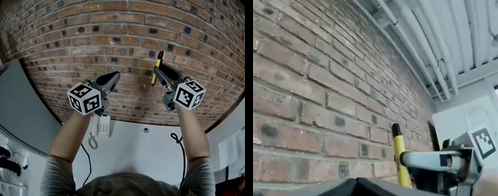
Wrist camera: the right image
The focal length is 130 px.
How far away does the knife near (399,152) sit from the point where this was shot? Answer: ~210 millimeters
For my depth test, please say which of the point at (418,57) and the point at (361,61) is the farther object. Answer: the point at (418,57)
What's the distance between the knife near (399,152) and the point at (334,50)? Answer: ~394 millimeters
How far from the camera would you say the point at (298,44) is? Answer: ~318 millimeters
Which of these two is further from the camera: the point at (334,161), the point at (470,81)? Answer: the point at (470,81)
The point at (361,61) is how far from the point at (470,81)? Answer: ~2529 millimeters
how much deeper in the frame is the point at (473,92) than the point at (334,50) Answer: ~1804 millimeters
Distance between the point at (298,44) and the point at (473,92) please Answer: ~2786 millimeters
